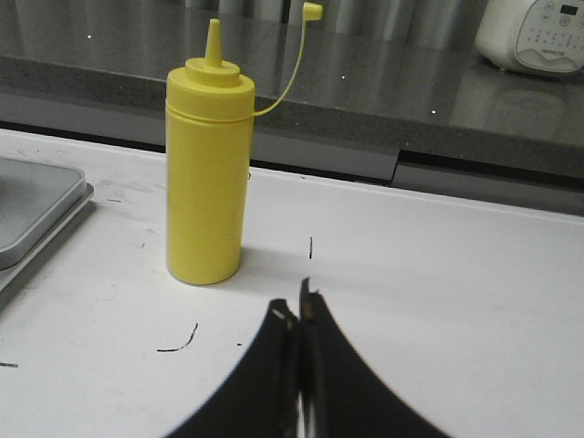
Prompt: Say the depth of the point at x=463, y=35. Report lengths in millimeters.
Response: ~1105 millimeters

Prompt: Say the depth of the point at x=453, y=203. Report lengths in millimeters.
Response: ~578 millimeters

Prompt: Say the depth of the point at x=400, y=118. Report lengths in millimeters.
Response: ~545 millimeters

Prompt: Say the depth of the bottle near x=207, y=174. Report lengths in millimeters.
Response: ~322 millimeters

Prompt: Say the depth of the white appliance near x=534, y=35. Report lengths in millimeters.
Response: ~846 millimeters

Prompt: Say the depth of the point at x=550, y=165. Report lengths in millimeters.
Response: ~557 millimeters

